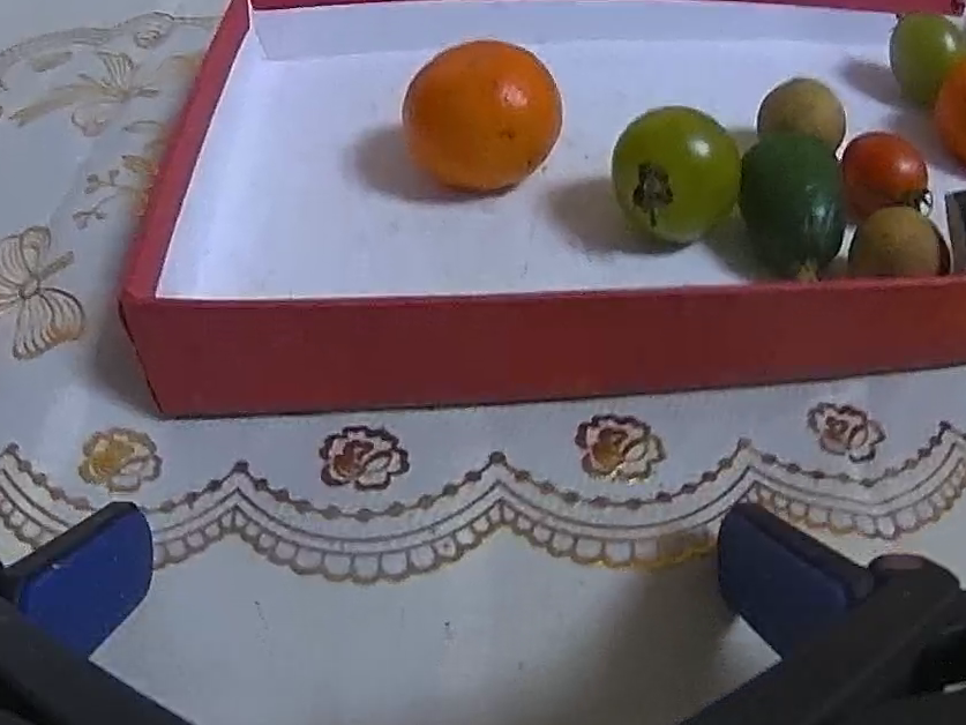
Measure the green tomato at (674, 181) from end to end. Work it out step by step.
Physical span ≈ 3.5 cm
Edges: (671, 243), (679, 106)
Apparent span = √((679 - 671)² + (243 - 106)²) = 137 px
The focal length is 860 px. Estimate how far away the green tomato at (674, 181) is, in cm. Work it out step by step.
Depth = focal length · physical span / apparent span = 860 · 3.5 / 137 = 22.0 cm
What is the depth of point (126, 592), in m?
0.125
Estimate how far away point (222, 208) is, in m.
0.238
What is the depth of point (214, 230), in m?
0.229
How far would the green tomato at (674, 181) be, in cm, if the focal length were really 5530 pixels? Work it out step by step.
Depth = focal length · physical span / apparent span = 5530 · 3.5 / 137 = 141.3 cm
